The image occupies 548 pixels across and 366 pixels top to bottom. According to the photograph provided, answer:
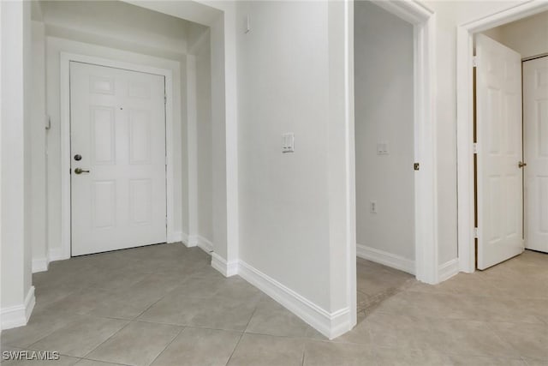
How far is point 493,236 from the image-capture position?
98.0 inches

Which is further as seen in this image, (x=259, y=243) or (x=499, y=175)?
(x=499, y=175)

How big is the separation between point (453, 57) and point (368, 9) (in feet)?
2.90

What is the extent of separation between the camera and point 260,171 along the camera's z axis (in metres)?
2.08

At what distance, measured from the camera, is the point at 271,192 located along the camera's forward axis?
1.96 metres

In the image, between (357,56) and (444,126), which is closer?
(444,126)

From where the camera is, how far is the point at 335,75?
4.88ft

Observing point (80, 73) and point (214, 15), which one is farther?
point (80, 73)

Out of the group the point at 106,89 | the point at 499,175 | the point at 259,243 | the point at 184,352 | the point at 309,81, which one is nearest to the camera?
the point at 184,352

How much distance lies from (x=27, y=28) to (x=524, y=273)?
3.99 meters

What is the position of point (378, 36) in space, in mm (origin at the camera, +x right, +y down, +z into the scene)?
(944, -1328, 2588)

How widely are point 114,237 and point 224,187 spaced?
158cm

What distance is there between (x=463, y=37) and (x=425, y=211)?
1.46 metres

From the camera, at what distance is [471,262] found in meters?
2.35

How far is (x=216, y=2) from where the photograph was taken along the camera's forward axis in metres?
2.22

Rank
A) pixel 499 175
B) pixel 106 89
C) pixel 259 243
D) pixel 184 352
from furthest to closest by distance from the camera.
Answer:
pixel 106 89 → pixel 499 175 → pixel 259 243 → pixel 184 352

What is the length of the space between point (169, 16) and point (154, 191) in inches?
75.9

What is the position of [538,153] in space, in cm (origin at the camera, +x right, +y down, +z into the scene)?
(273, -31, 295)

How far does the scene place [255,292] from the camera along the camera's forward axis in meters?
2.01

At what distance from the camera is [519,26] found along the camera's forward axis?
3.06 meters

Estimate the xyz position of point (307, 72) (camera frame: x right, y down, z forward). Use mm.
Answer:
(191, -624, 1612)

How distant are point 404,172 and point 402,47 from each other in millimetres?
1046

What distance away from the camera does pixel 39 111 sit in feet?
8.23
